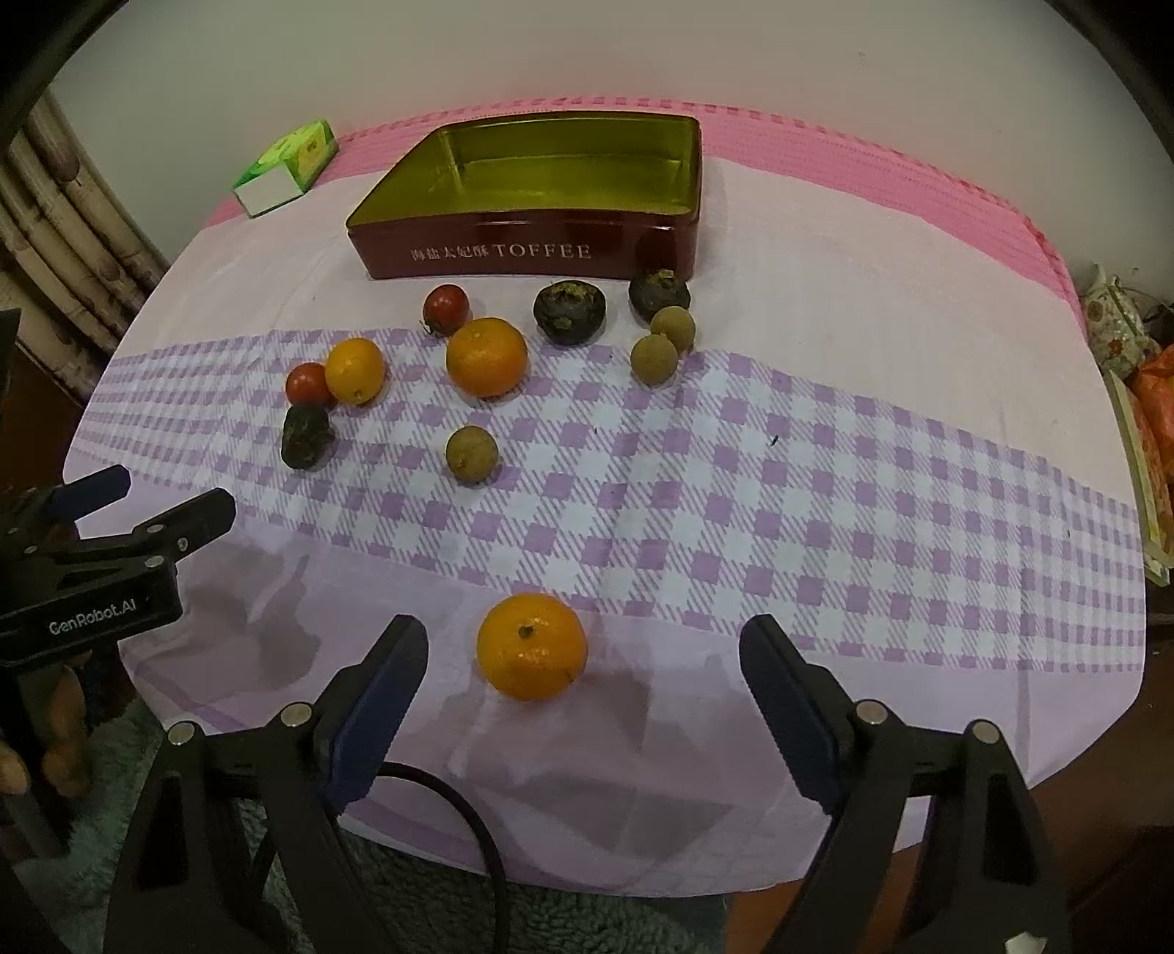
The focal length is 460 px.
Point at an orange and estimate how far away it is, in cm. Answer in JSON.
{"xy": [532, 641], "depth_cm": 15.1}
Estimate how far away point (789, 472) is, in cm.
20.1
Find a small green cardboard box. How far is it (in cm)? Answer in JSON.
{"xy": [291, 164], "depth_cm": 33.7}
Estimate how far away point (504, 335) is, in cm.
21.0
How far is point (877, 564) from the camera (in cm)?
18.1
